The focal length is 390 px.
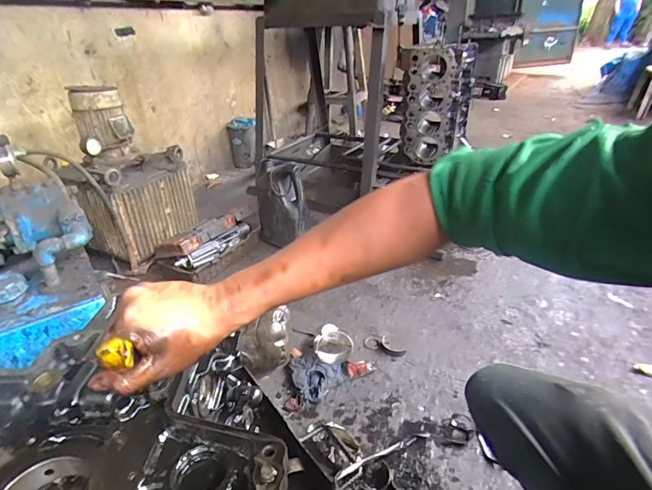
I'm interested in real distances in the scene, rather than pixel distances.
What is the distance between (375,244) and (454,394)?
75.8 centimetres

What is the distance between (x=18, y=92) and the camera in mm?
1480

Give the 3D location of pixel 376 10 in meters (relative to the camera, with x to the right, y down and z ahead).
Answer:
(0.196, -0.914, 1.527)

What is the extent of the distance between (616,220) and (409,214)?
0.483 ft

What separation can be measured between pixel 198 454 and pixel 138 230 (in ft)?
4.027

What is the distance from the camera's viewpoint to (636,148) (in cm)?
22.8

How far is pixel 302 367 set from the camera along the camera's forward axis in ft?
3.353

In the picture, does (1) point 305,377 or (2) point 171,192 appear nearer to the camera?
(1) point 305,377

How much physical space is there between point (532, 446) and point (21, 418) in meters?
0.601

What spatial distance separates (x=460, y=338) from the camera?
3.749 ft

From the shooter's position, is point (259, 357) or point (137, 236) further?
point (137, 236)

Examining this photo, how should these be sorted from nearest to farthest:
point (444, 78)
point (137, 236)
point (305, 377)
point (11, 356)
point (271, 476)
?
point (271, 476), point (11, 356), point (305, 377), point (137, 236), point (444, 78)

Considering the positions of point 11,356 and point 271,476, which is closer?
point 271,476

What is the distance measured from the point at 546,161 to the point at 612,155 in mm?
46

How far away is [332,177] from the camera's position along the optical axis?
2.165 m

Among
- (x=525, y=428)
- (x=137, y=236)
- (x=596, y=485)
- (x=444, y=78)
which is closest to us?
(x=596, y=485)

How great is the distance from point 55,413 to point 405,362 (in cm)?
83.9

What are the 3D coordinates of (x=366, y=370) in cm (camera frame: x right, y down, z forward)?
(10.7, 32.8, 102.1)

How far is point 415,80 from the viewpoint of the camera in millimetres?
1642

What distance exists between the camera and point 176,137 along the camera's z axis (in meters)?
2.268

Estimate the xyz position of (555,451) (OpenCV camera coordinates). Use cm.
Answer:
(29.7, 26.8, 50.6)

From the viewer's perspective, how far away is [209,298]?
1.145 ft

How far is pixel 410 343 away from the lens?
1.118 metres
